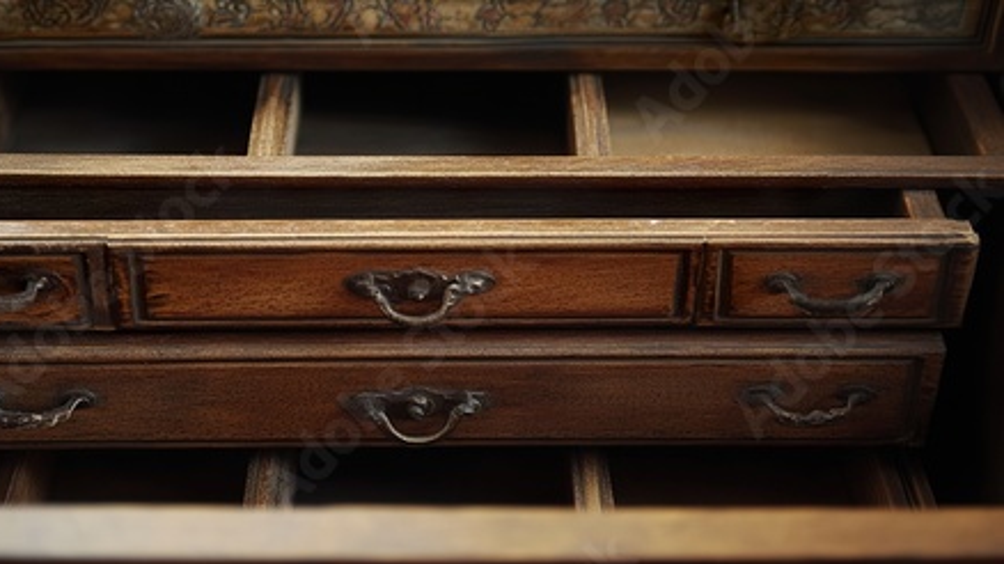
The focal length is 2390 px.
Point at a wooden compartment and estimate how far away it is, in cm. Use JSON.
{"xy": [762, 115], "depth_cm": 188.2}
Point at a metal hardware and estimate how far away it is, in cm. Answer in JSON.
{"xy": [418, 292], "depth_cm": 167.9}
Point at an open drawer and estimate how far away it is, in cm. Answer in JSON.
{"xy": [420, 386], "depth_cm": 173.9}
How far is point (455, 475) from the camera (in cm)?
187.5
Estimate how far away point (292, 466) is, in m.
1.80
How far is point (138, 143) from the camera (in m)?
1.88
